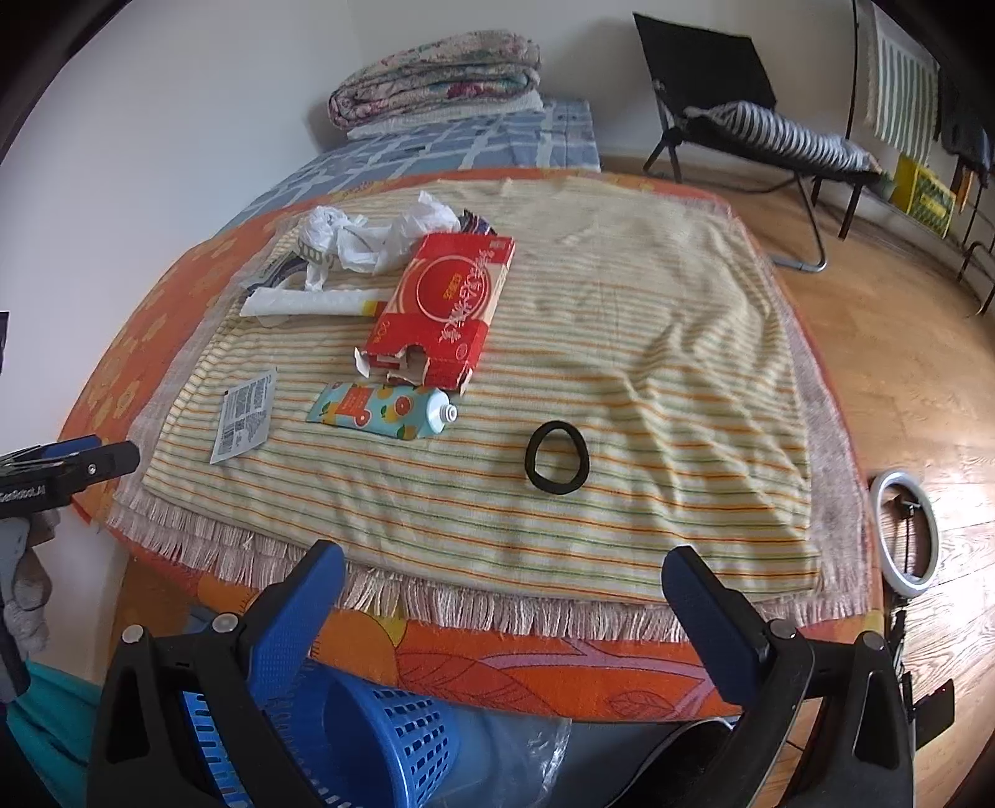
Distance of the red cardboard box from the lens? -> About 244 mm
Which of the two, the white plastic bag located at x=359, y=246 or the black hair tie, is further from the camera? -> The white plastic bag
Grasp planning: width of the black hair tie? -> About 34 mm
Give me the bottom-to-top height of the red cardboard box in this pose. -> About 32 mm
